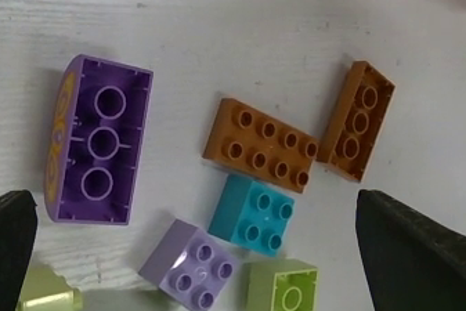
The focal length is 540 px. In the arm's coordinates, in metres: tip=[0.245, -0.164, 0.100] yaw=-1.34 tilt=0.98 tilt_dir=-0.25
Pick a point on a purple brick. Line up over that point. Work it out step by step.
Purple brick: pixel (96, 136)
Spot straight below the gripper: (91, 175)
Offset right in the image ≈ 0.005 m
Offset up in the image ≈ 0.015 m
Image right, in the arm's axes = (cos(yaw), sin(yaw)) = (cos(-1.34), sin(-1.34)) = (0.229, -0.973)
Image up, in the arm's axes = (-sin(yaw), cos(yaw)) = (0.973, 0.229)
Move = offset right × image right + offset up × image up = 0.005 × (0.229, -0.973) + 0.015 × (0.973, 0.229) = (0.016, -0.001) m
New position = tip + move = (0.245, -0.164) + (0.016, -0.001) = (0.261, -0.165) m
Distance to move = √(0.016² + (-0.001)²) = 0.016 m
Lined up before the move (within 0.02 m)? 0.016 < 0.02, so yes
